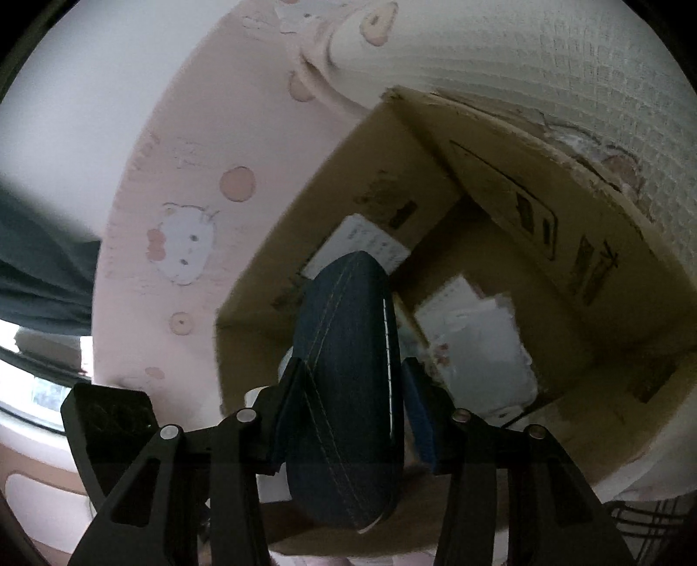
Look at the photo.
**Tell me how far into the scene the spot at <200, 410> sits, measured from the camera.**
Roughly 27.3 inches.

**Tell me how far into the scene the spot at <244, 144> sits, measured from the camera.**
Roughly 14.3 inches.

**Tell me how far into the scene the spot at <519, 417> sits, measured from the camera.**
Roughly 7.5 inches.

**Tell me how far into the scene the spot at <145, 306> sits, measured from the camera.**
Roughly 18.4 inches.

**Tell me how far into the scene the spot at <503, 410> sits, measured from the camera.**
Roughly 7.5 inches.

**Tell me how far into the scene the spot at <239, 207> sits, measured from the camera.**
Roughly 16.4 inches.

